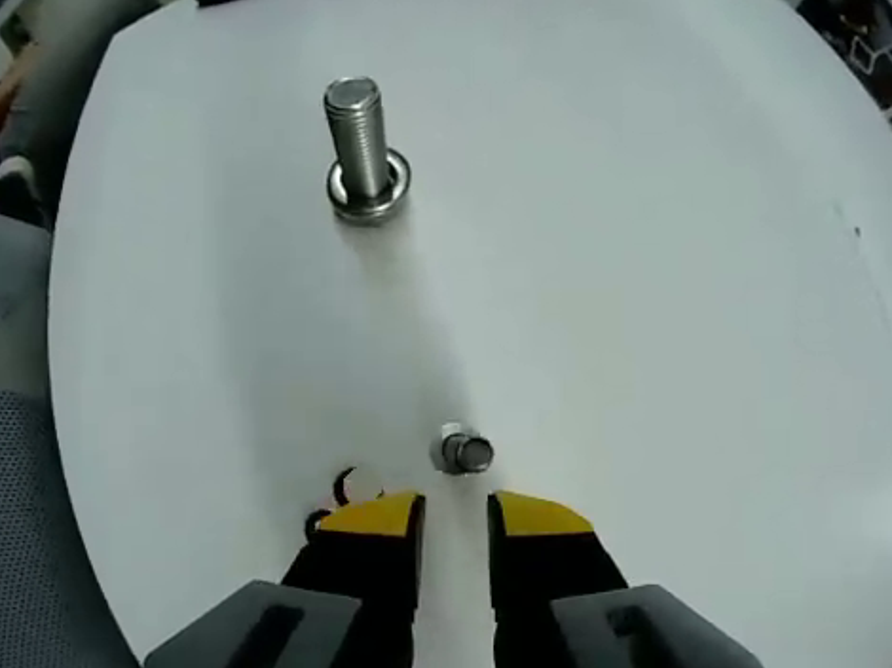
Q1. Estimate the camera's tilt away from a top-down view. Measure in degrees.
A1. 15°

